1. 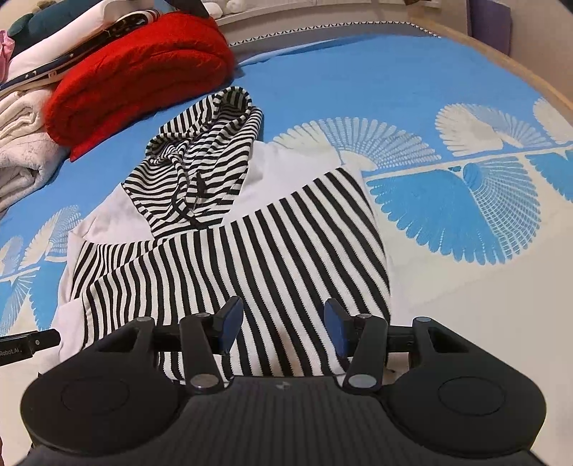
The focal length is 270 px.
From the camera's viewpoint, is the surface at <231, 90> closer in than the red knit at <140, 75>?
yes
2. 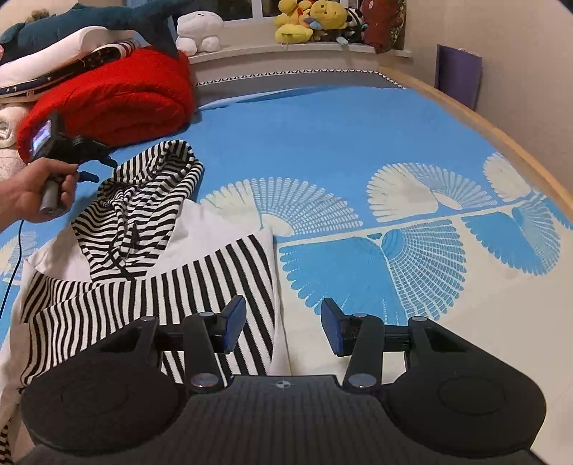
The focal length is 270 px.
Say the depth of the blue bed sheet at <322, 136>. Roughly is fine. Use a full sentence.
The depth of the blue bed sheet at <322, 136> is 56 centimetres.
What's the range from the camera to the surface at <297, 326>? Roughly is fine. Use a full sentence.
In camera coordinates, the surface at <297, 326> has a depth of 28 centimetres.
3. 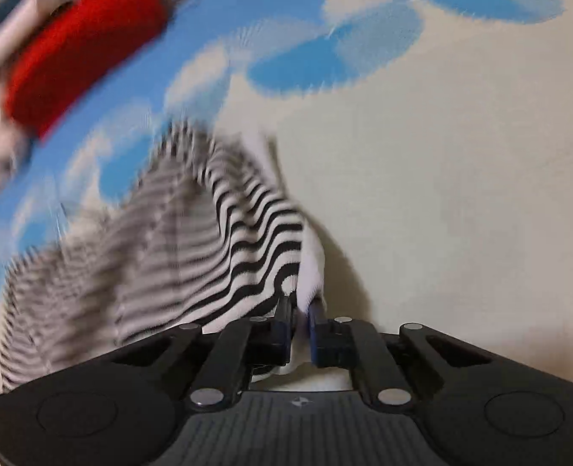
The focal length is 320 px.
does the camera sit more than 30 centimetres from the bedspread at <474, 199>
no
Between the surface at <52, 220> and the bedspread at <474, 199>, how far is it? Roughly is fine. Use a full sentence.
Going straight from the bedspread at <474, 199> to the surface at <52, 220> covers 64 centimetres.
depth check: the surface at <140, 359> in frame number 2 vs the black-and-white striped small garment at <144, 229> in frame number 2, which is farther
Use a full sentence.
Between the black-and-white striped small garment at <144, 229> in frame number 2 and the surface at <140, 359> in frame number 2, the one that lies farther from the camera is the black-and-white striped small garment at <144, 229> in frame number 2.
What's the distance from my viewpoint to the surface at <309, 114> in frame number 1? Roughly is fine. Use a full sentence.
The z-distance from the camera to the surface at <309, 114> in frame number 1 is 43 centimetres.
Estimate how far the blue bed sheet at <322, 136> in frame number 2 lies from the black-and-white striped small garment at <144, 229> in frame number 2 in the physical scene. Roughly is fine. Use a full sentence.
The blue bed sheet at <322, 136> in frame number 2 lies at a distance from the black-and-white striped small garment at <144, 229> in frame number 2 of about 42 centimetres.
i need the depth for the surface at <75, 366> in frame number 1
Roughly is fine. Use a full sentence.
The camera depth at the surface at <75, 366> in frame number 1 is 5 centimetres.
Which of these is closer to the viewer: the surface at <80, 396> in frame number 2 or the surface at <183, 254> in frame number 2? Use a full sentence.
Between the surface at <80, 396> in frame number 2 and the surface at <183, 254> in frame number 2, the one that comes first in depth is the surface at <80, 396> in frame number 2.
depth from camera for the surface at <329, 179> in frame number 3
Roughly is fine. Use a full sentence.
The distance between the lens and the surface at <329, 179> in frame number 3 is 27 centimetres.
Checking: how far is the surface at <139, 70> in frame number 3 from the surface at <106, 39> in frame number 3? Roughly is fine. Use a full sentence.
distance from the surface at <139, 70> in frame number 3 to the surface at <106, 39> in frame number 3 is roughly 21 centimetres
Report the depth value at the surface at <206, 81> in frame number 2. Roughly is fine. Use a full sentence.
The camera depth at the surface at <206, 81> in frame number 2 is 94 centimetres.
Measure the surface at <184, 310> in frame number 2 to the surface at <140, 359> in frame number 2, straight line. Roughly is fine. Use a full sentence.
The distance separating the surface at <184, 310> in frame number 2 and the surface at <140, 359> in frame number 2 is roughly 24 centimetres.
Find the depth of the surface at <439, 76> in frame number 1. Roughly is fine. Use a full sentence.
Relative to the camera, the surface at <439, 76> in frame number 1 sits at a depth of 46 centimetres.
